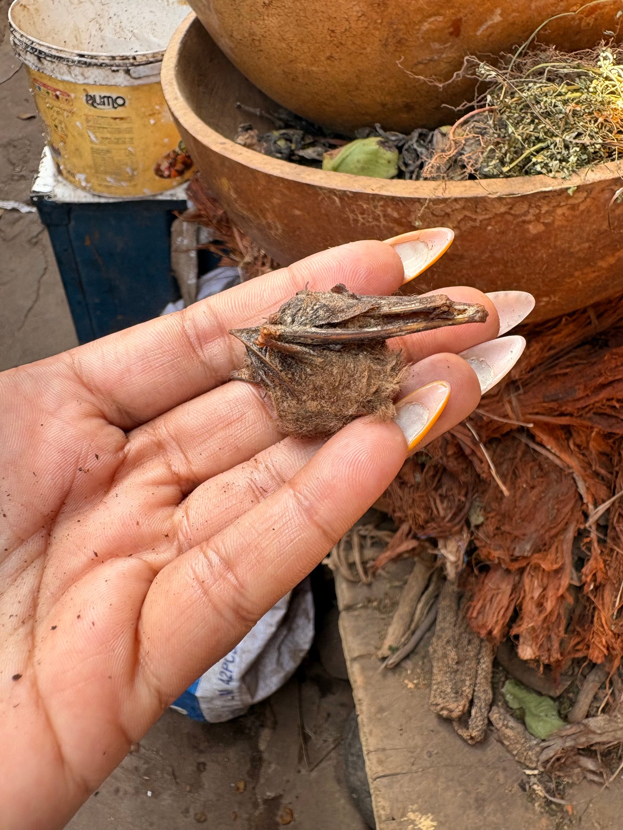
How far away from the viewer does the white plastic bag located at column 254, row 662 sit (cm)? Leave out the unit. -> 62.2
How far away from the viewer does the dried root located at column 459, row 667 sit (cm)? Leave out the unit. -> 54.7
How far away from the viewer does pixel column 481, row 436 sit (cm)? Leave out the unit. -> 52.2
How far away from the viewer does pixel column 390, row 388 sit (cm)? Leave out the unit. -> 42.3
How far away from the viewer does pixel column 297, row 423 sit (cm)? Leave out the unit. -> 43.8
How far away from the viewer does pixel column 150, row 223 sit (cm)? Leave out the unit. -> 71.9
